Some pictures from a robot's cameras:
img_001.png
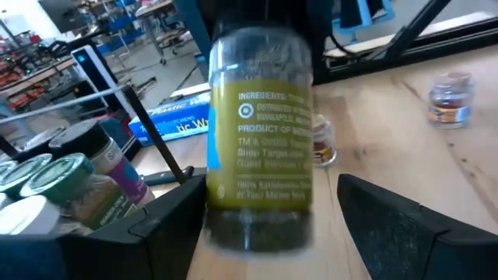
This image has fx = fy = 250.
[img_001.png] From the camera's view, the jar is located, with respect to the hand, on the right.
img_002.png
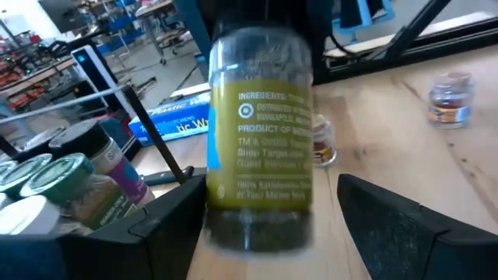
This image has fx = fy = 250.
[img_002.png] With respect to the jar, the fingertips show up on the left side of the frame.
